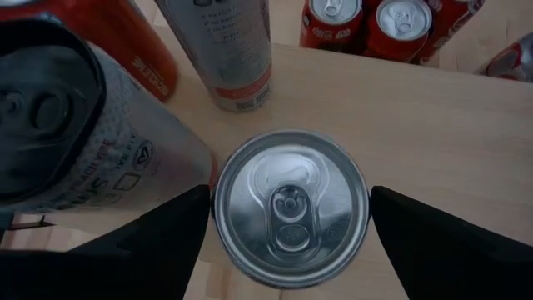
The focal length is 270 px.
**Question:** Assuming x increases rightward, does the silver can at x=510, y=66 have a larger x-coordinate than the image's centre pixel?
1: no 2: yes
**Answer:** 2

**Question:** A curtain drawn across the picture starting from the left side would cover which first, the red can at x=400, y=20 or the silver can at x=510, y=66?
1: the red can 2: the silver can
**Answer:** 1

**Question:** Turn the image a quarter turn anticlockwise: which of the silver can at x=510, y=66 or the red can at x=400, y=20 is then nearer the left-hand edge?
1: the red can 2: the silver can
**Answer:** 1

